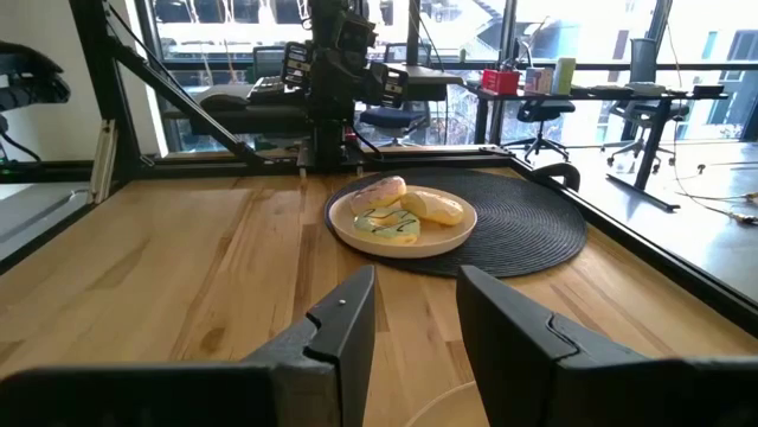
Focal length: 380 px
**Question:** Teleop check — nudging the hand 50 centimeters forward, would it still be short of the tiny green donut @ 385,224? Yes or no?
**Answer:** no

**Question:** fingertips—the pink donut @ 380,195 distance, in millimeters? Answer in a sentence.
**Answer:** The gap from the gripper tips to the pink donut @ 380,195 is around 398 millimeters.

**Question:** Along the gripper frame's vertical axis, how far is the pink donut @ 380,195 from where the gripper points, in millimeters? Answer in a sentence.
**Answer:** The gripper's vertical error to the pink donut @ 380,195, expressed in its own frame, is 98 millimeters down.

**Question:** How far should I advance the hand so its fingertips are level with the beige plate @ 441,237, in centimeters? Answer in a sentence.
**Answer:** The beige plate @ 441,237 lies ahead of the gripper tips, along the gripper axis, by 33.5 centimeters.

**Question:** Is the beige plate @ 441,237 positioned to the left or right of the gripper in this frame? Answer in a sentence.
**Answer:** The beige plate @ 441,237 is positioned to the gripper's right.

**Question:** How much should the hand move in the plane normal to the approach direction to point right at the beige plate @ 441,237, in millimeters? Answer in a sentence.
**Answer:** The in-plane displacement from the gripper axis to the beige plate @ 441,237 amounts to 56 millimeters to the right and 137 millimeters down.

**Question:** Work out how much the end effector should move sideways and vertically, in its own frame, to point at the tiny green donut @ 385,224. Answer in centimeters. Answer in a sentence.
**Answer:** The alignment correction needed for the tiny green donut @ 385,224 in the gripper frame is 1.3 centimeters to the left and 12.0 centimeters down.

